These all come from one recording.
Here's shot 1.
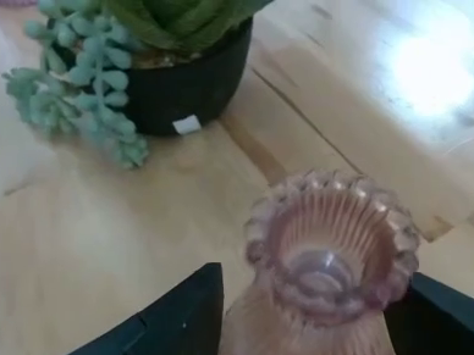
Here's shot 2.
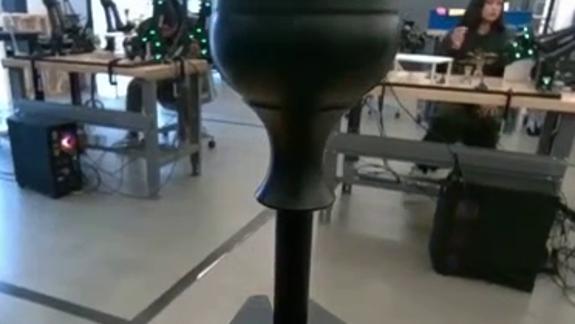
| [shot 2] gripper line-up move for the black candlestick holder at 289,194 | 0 cm left / 3 cm up. |
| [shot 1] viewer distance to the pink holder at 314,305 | 8 cm. |
